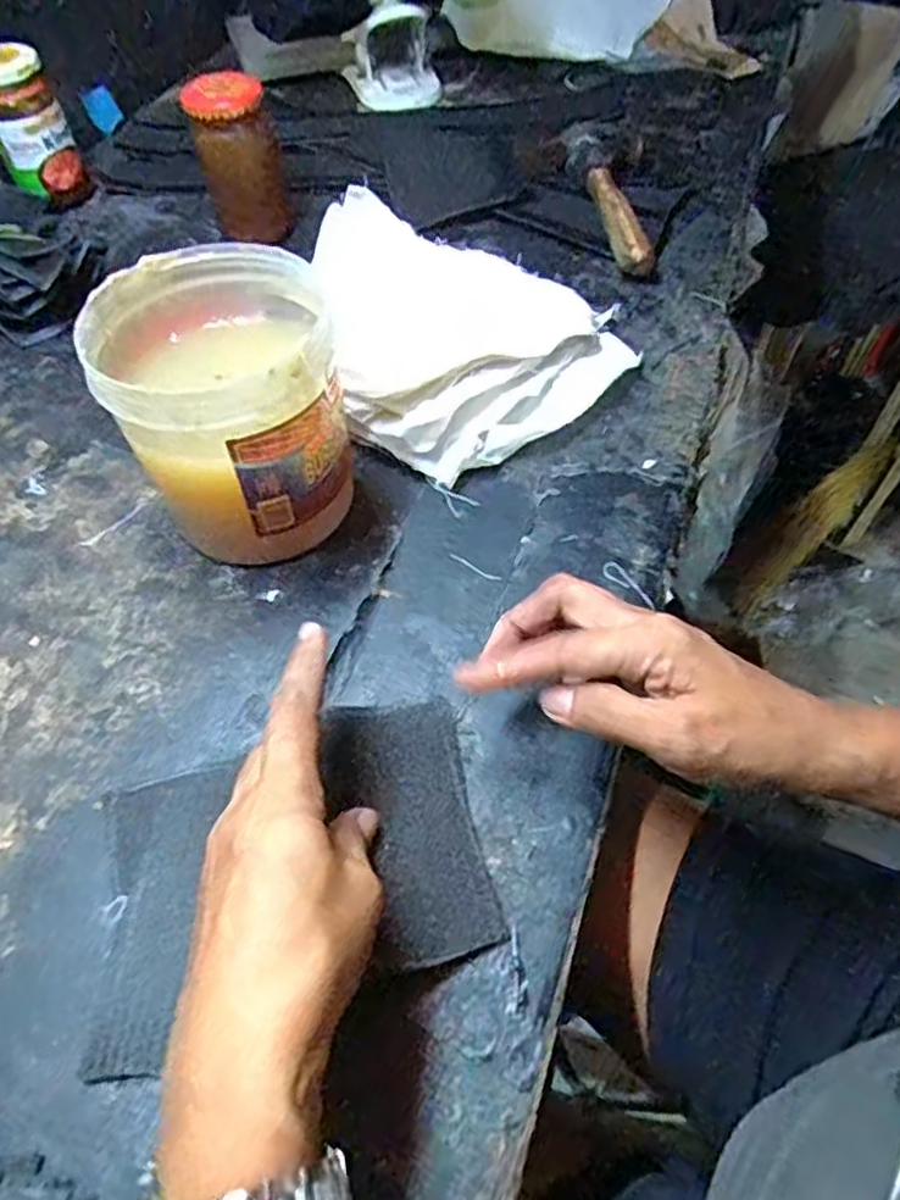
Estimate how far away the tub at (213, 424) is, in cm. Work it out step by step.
Opposite edges: (229, 242), (231, 565)
True size ≈ 17.7 cm
Size in the image = √((231 - 229)² + (565 - 242)²) = 323 px
Focal length ≈ 750 px
Depth = focal length × true size / size in the image = 750 × 17.7 / 323 = 41.1 cm
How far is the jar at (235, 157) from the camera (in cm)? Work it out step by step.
Opposite edges: (213, 72), (270, 244)
True size ≈ 14.1 cm
Size in the image = √((270 - 213)² + (244 - 72)²) = 181 px
Depth = focal length × true size / size in the image = 750 × 14.1 / 181 = 58.4 cm
